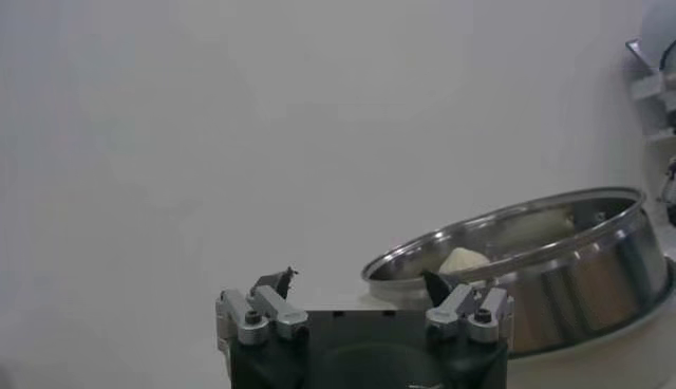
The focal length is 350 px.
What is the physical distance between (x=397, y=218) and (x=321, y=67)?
0.363m

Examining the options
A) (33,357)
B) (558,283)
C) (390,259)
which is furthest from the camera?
(33,357)

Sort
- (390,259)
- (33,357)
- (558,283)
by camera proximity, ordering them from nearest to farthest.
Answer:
(558,283) < (390,259) < (33,357)

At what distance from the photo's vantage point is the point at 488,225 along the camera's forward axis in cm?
47.7

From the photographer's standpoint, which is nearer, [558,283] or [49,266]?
[558,283]

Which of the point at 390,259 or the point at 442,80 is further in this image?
the point at 442,80

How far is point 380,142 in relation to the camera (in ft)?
2.476

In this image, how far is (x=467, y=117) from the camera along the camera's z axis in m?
0.798

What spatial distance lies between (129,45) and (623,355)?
2.852ft

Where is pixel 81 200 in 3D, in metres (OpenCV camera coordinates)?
(-0.496, 0.008, 0.662)

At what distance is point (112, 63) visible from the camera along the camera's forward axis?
0.679 meters

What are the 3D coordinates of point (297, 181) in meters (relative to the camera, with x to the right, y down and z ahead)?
(-0.088, -0.030, 0.720)

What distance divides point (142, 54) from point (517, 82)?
838mm

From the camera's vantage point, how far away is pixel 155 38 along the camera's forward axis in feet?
2.276

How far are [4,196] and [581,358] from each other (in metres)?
0.897

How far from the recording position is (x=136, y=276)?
2.201 ft

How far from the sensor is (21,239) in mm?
641

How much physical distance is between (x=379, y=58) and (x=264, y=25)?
0.257 m

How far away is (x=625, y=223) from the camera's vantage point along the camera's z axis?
0.266 meters

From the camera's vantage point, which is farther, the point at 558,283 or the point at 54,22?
the point at 54,22

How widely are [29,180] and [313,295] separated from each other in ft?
1.913

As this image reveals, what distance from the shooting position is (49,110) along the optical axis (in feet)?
2.160

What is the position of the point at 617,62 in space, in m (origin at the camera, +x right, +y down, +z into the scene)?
(0.727, -0.348, 0.900)
